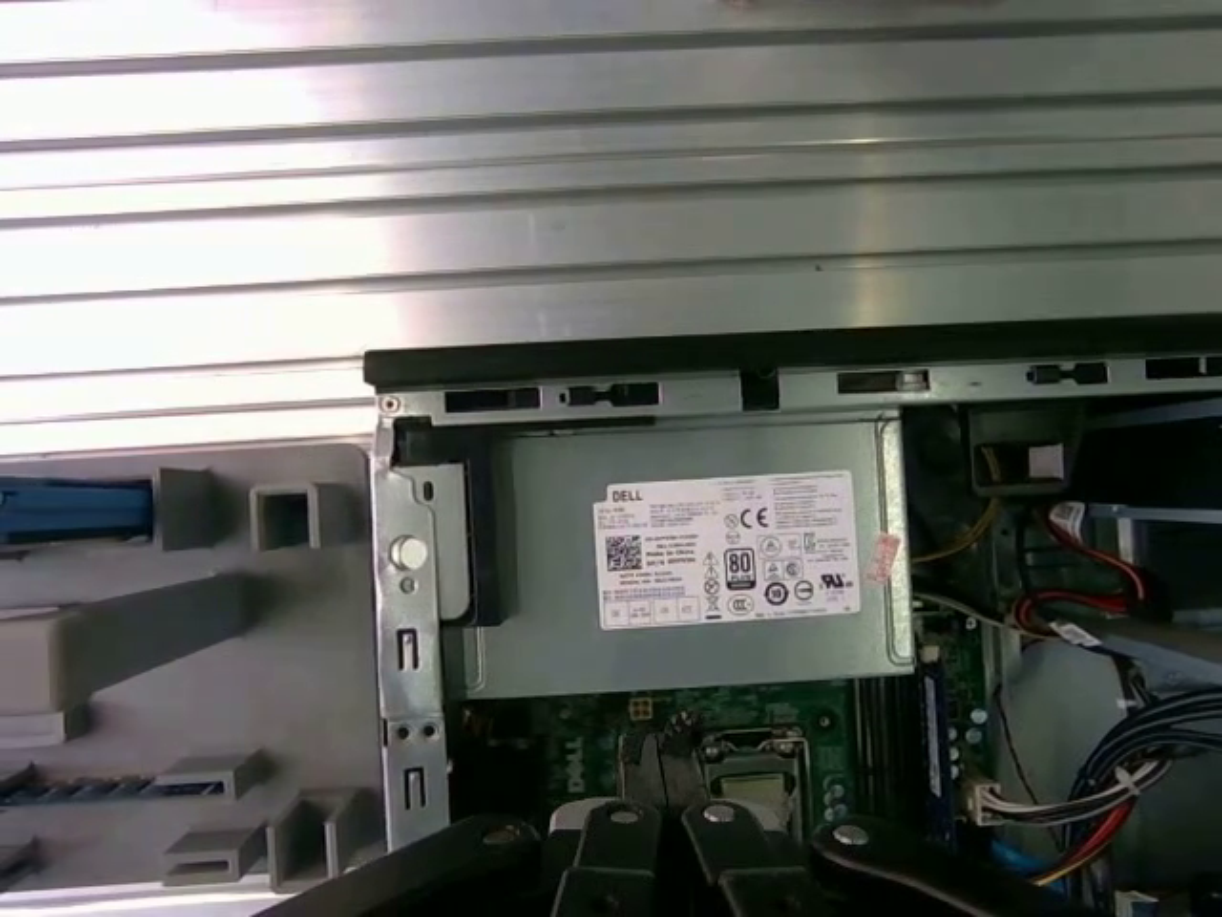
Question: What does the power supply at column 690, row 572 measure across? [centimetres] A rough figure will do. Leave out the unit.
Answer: 8

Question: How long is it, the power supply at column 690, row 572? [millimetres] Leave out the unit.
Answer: 115

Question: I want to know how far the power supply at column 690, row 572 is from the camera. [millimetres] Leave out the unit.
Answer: 222

